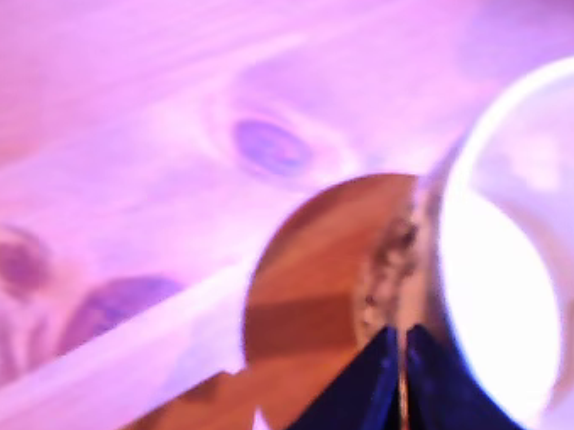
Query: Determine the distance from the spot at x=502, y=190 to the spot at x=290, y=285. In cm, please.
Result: 6.1 cm
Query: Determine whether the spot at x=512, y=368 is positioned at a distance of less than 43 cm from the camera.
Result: yes
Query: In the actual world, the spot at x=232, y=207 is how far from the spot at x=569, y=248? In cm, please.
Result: 9.0 cm
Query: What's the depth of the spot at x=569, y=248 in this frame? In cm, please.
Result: 19.4 cm
